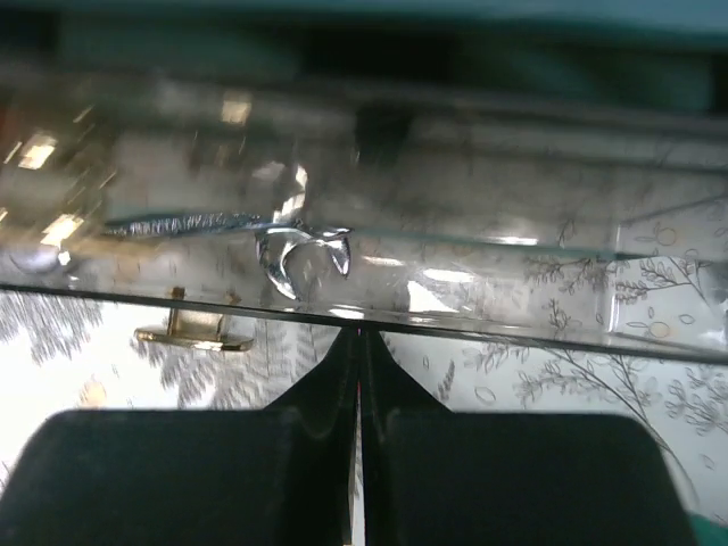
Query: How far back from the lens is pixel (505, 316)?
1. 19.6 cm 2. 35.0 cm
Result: 1.
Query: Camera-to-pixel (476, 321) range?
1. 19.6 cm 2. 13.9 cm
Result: 1.
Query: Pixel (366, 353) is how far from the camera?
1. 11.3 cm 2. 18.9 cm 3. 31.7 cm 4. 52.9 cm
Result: 1.
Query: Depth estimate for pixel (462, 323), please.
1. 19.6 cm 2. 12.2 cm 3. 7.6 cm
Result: 1.
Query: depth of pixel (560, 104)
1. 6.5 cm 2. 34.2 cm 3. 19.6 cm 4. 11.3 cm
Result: 3.
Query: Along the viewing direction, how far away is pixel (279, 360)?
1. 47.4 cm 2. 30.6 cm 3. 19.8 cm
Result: 3.
